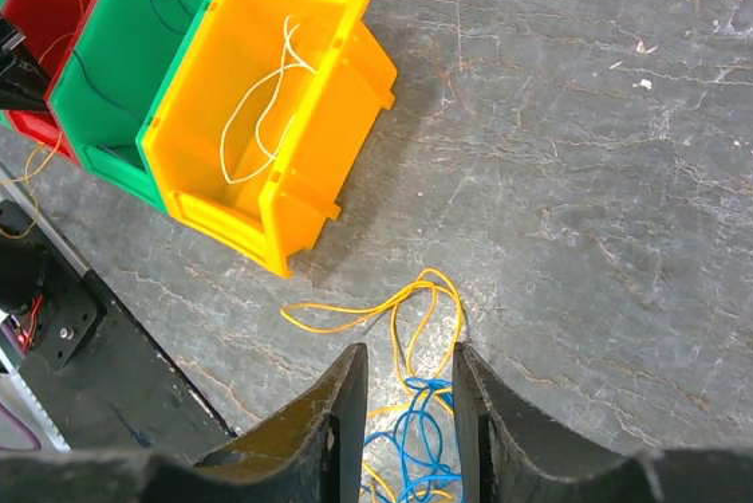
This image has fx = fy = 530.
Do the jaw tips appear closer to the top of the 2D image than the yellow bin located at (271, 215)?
No.
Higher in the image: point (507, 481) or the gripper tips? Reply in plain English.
The gripper tips are higher in the image.
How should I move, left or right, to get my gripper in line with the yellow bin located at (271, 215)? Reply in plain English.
I'd say left.
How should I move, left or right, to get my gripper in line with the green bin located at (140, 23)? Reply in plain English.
I'd say left.
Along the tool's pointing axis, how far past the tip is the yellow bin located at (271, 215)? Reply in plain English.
6.0 in more.
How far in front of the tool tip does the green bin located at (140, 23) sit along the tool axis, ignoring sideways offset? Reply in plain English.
That'd be 14.4 in.
